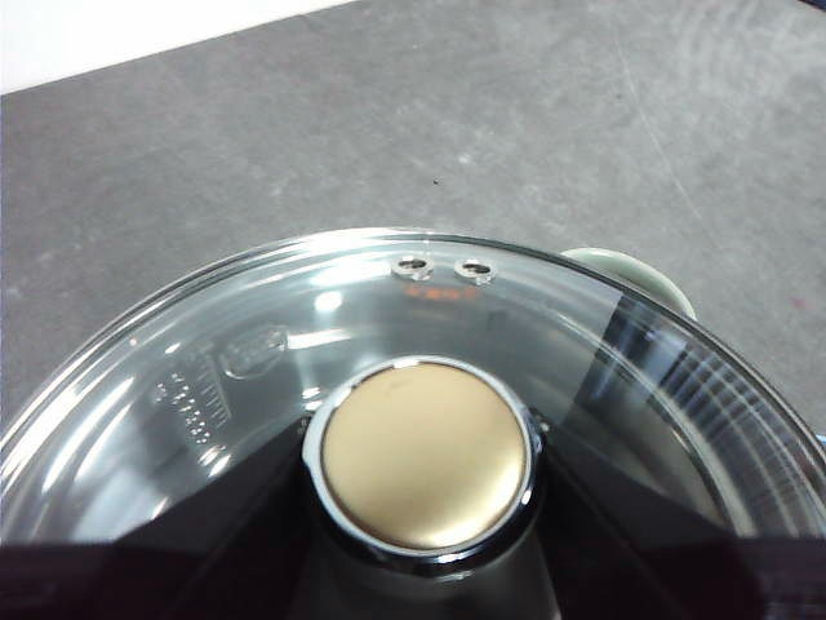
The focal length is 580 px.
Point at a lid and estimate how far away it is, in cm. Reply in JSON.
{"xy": [213, 368], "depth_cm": 16.8}
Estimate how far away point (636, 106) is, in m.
0.54
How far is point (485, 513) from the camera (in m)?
0.09
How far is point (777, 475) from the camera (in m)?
0.14
